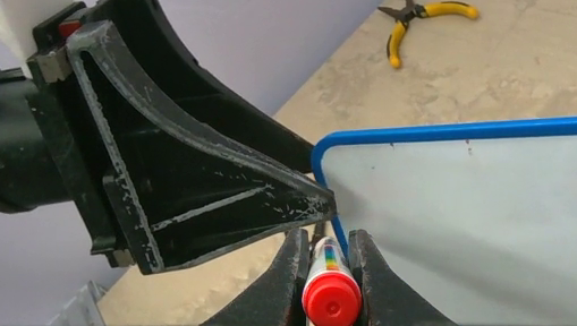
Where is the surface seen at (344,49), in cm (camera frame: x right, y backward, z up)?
(7.7, -67.7, 15.5)

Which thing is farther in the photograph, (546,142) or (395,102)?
(395,102)

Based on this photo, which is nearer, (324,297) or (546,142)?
(324,297)

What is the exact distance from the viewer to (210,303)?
51.4 cm

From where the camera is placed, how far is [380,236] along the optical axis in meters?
0.241

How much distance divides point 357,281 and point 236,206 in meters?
0.110

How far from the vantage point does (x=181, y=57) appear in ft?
0.750

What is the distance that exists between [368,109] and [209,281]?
26.3 centimetres

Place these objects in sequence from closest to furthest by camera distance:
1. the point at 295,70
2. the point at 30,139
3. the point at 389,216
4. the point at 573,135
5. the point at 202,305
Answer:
1. the point at 573,135
2. the point at 30,139
3. the point at 389,216
4. the point at 202,305
5. the point at 295,70

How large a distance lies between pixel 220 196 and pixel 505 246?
0.122 m

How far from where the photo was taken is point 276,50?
2.181 feet

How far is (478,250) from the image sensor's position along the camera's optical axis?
20.9cm

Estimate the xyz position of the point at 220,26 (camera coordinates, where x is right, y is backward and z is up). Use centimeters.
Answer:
(-8.1, -61.9, 16.6)

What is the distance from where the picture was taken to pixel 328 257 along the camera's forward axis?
112 millimetres

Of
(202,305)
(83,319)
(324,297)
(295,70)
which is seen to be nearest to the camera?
(324,297)

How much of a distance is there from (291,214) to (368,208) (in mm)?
43

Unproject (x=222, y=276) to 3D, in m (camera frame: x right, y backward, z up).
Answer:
(-0.069, -0.527, -0.121)

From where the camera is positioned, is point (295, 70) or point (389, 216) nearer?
point (389, 216)

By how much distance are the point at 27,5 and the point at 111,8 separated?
0.038 meters

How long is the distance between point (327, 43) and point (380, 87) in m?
0.154

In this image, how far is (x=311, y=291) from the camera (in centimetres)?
8.8

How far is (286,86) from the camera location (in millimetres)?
686

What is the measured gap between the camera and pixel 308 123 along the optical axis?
616 millimetres
